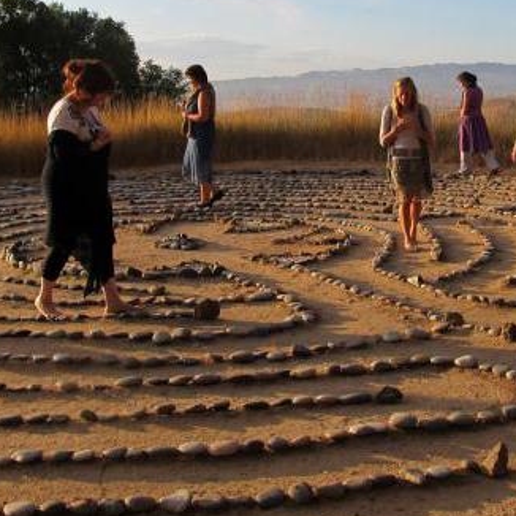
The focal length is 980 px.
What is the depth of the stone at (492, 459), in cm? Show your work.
Edges: (498, 441), (498, 478)
Real size ≈ 15.5 cm
Apparent size = 478 - 441 = 37 px
Depth = focal length * real size / apparent size = 980 * 15.5 / 37 = 410.5 cm
